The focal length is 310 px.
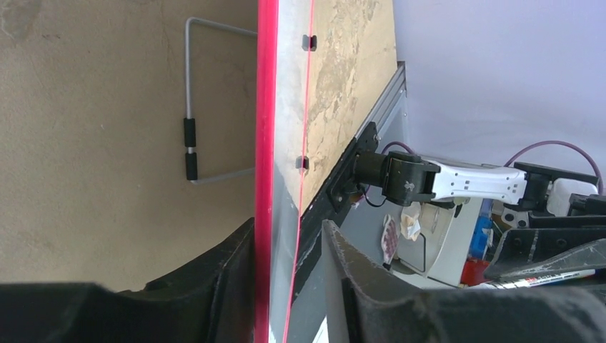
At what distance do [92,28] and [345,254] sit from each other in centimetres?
23.1

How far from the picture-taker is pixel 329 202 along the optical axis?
0.558 m

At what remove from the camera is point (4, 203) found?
0.191 meters

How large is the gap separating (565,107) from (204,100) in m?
0.687

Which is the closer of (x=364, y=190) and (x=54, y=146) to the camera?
(x=54, y=146)

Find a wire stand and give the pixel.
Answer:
[189,136]

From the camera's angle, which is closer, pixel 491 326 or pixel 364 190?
pixel 491 326

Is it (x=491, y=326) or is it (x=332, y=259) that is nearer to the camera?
(x=491, y=326)

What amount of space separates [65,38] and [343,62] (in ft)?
1.269

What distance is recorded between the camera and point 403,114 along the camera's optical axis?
0.799 metres

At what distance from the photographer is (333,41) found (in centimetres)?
46.4

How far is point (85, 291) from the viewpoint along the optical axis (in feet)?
0.111

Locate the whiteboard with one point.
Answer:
(286, 143)

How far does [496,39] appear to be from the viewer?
583mm

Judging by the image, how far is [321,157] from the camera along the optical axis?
20.13 inches

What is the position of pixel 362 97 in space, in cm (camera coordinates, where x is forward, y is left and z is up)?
(59.2, -10.6, 14.8)

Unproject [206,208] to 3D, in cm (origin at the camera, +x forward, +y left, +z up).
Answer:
(32.8, 10.8, -3.6)

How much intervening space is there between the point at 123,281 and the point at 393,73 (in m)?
0.649

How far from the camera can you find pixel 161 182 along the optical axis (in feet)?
0.908
